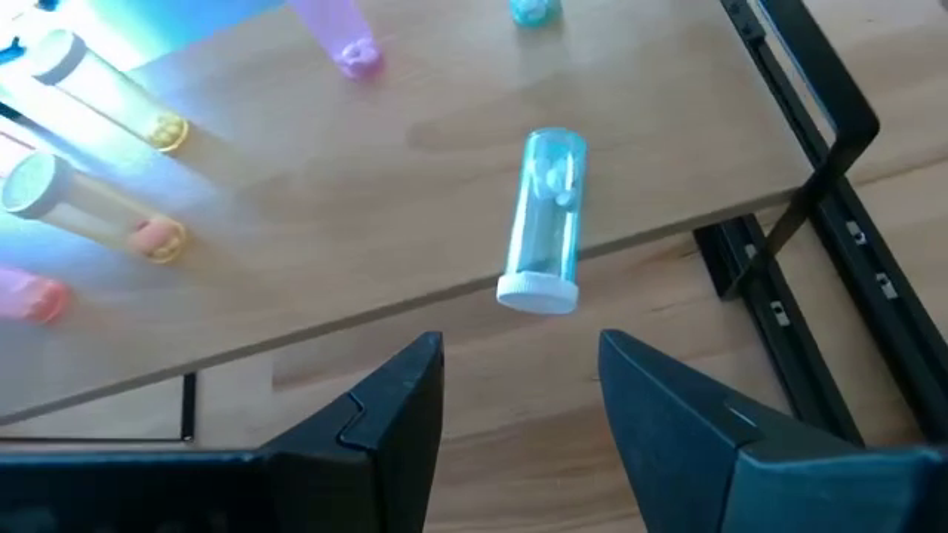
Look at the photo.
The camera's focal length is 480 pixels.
Q1. In image terms, which way, right or left, should the gripper shift to go from the pale blue bottle at <538, 289> over to the pink bottle at <34, 295>?
A1. Left

Q2. If I drag the pale blue bottle at <538, 289> straight away from the pink bottle at <34, 295>, which way does it move in the image, left or right?
A2. Right

